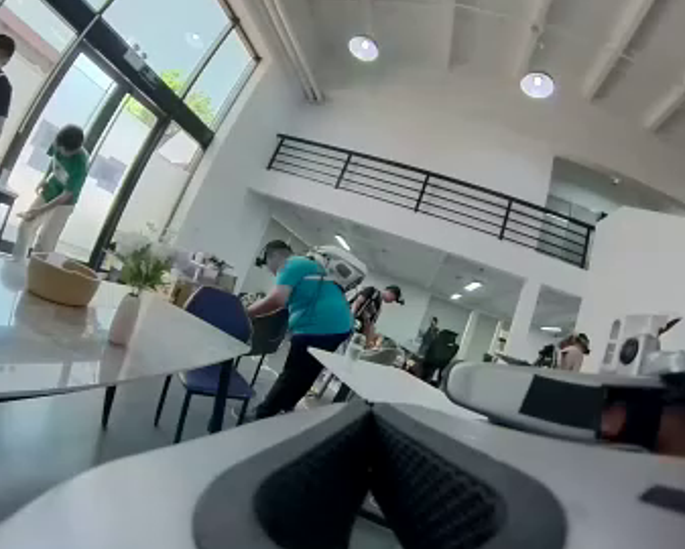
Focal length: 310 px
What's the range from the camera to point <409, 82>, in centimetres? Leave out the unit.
543.9
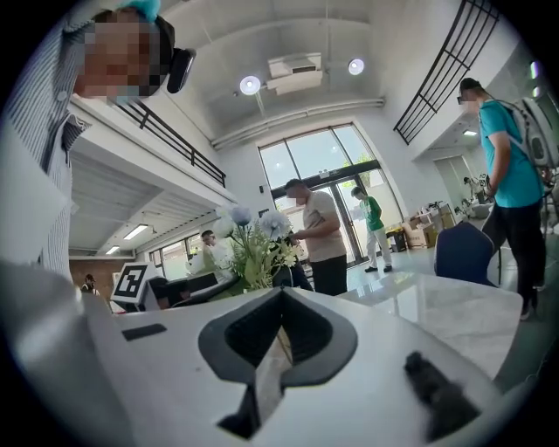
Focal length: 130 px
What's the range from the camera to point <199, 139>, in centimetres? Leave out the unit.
303.1
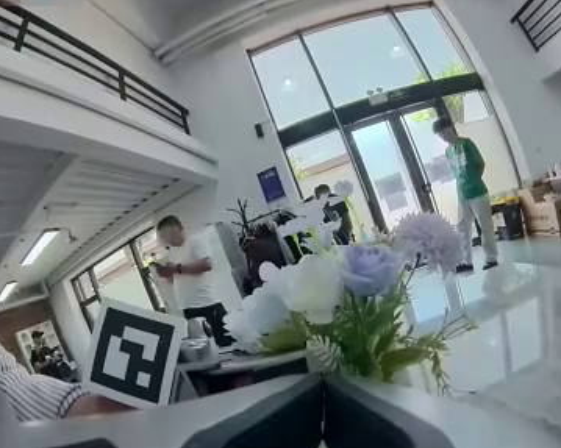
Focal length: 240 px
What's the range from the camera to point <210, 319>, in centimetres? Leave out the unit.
183.2
